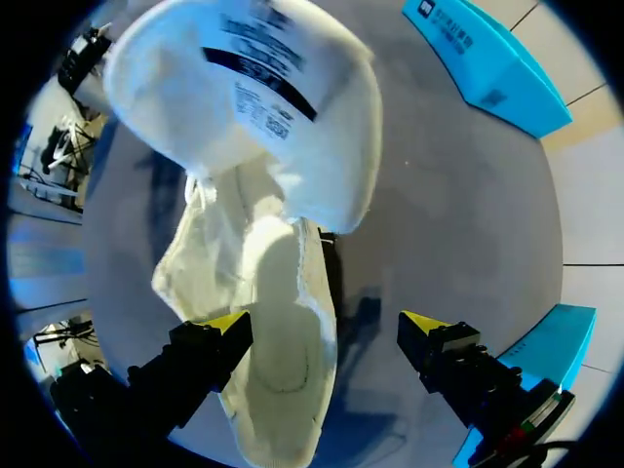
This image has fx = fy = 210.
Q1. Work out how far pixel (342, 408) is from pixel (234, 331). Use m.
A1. about 0.177 m

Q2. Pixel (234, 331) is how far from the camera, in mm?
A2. about 91 mm

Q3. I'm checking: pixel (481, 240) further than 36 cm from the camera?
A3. no

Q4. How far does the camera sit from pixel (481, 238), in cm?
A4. about 20.1 cm

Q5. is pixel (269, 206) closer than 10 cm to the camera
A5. no

